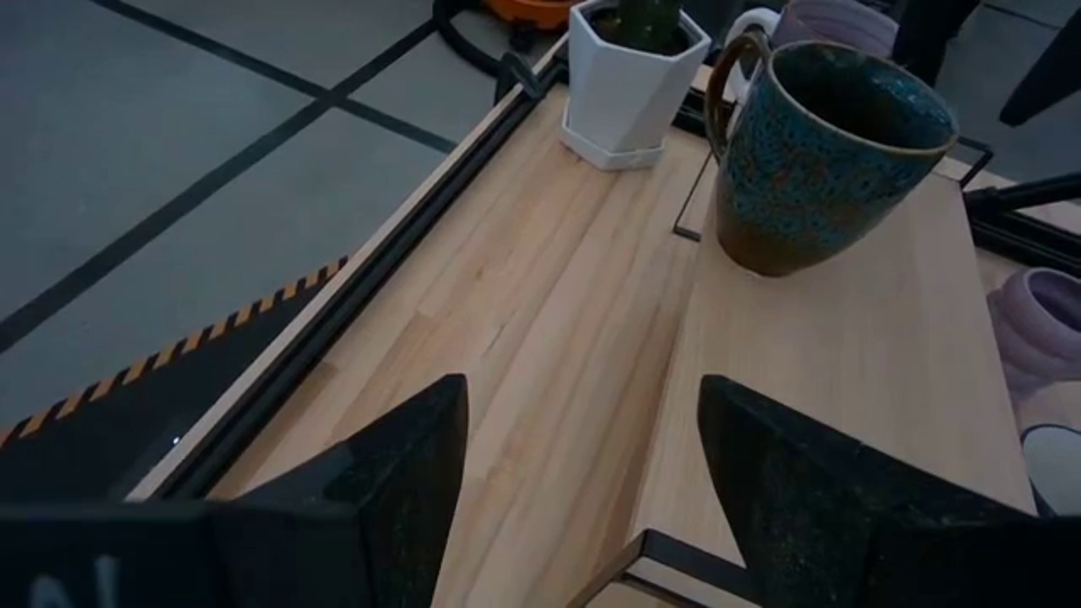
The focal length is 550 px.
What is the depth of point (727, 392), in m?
0.096
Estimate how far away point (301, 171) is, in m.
1.715
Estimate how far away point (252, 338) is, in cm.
132.9
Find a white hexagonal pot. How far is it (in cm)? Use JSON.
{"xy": [634, 76], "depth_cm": 52.7}
